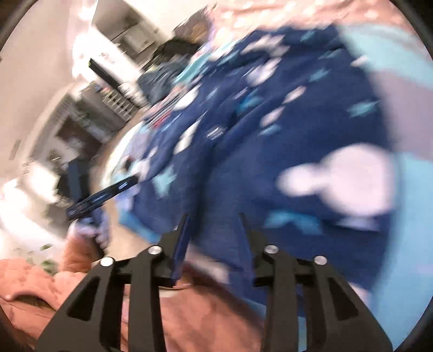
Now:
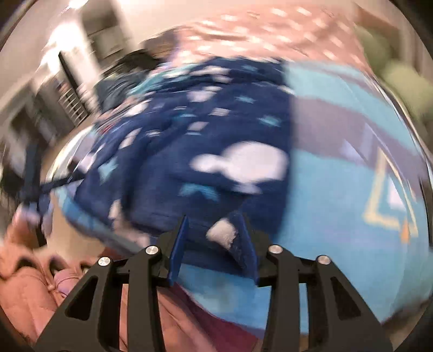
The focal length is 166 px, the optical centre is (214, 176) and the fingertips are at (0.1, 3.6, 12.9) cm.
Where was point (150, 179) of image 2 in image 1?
[223, 199]
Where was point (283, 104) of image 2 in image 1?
[364, 82]
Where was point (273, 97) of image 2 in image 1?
[348, 73]
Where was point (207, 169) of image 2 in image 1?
[302, 190]
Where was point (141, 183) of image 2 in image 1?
[211, 203]
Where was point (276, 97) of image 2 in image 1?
[352, 73]
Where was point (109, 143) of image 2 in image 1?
[162, 146]
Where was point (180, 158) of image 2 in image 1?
[261, 171]
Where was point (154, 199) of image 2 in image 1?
[233, 229]
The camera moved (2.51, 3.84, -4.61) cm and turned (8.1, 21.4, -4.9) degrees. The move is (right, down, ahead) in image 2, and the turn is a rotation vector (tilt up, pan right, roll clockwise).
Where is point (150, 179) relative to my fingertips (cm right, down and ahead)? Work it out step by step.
In image 1: (223, 199)
Lens distortion: small
With the camera's turn undone = (223, 199) rotated by (-8.1, -21.4, 4.9) degrees = (155, 224)
Shift in y = 224 − 179 = 45 px
Pixels from centre = 224 − 176 = 48 px
Depth = (focal length × move down − pixels from centre × move ahead) ÷ shift = (166 × 3.84 − 48 × (-4.61)) ÷ 45 = (637.44 − (-221.28)) ÷ 45 = 858.72 ÷ 45 = 19.1 cm
Right of the camera ≈ -7.7 cm
Down from the camera ≈ 0.4 cm
Offset = (right, down, depth) − fingertips = (-7.7, 0.4, 19.1) − (0.1, 3.6, 12.9) = (-7.8, -3.2, 6.2) cm
Between the fingers? no
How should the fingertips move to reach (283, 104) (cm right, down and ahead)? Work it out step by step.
In image 1: (364, 82)
Lens distortion: too large to triangulate
Depth by eye ≈ 24.2 cm
Right of the camera ≈ 11.6 cm
Down from the camera ≈ -12.0 cm
Offset = (right, down, depth) − fingertips = (11.6, -12.0, 24.2) − (0.1, 3.6, 12.9) = (11.5, -15.6, 11.3) cm
Between the fingers? no
